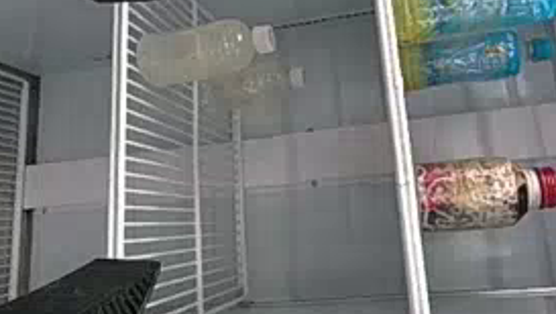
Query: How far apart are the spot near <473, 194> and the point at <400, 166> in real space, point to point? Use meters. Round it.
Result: Approximately 0.07 meters.
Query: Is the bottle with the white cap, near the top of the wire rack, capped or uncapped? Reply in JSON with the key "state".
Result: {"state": "capped"}
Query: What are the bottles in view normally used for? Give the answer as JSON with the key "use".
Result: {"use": "holding drinks or other liquids"}
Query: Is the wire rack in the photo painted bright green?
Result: No, the wire rack is white.
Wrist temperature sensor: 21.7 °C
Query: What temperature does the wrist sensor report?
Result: 21.7 °C
